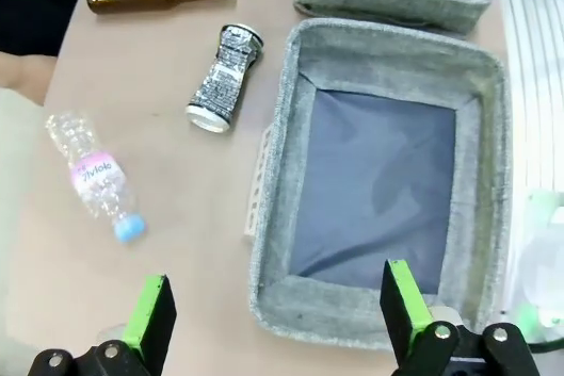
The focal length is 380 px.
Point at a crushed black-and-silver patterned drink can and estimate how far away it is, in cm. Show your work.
Position in the image: (209, 110)
Edge pixels: (203, 128), (248, 28)
Apparent size = √((248 − 203)² + (128 − 28)²) = 110 px
True size ≈ 11.8 cm
Depth = focal length × true size ÷ apparent size = 380 × 11.8 ÷ 110 = 40.8 cm
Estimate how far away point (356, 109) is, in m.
0.40
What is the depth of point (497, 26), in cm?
38.9
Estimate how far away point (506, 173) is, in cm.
28.8
